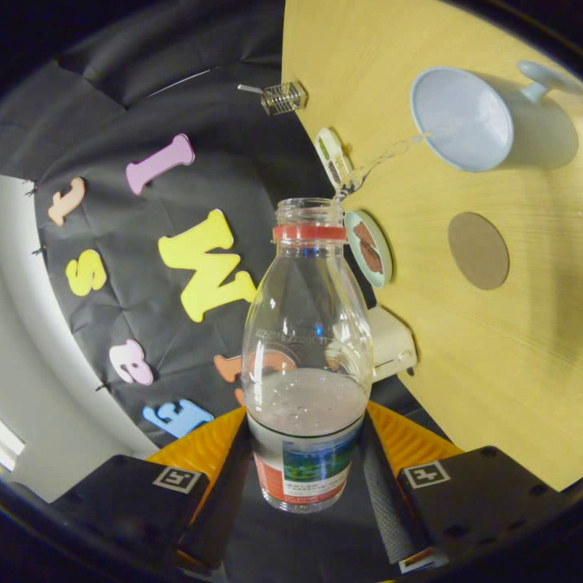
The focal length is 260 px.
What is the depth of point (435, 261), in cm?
35.2
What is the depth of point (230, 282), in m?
0.820
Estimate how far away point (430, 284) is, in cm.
39.0
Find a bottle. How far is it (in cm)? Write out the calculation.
Pixel: (306, 375)
Edges: (243, 355), (372, 355)
Apparent size = 372 - 243 = 129 px
Real size ≈ 5.3 cm
Distance = focal length × real size / apparent size = 260 × 5.3 / 129 = 10.7 cm
